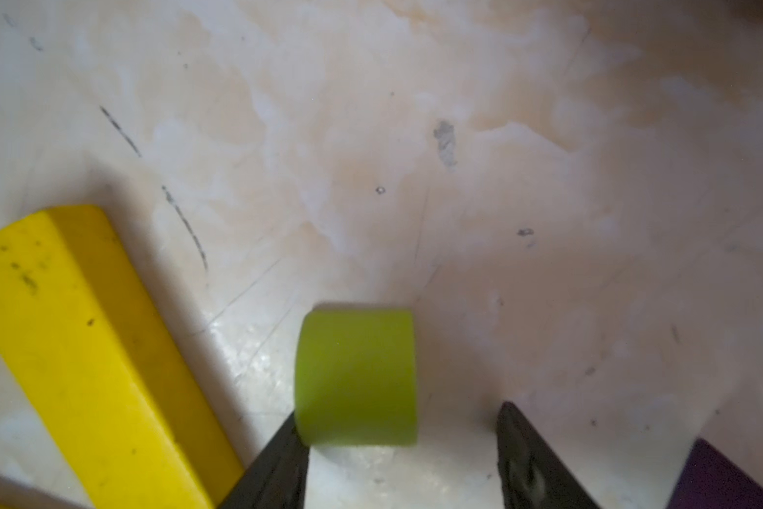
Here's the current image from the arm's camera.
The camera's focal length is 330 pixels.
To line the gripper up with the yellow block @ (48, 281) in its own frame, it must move 0.05 m up.
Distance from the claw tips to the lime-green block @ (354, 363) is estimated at 0.03 m.
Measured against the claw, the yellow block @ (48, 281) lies left.
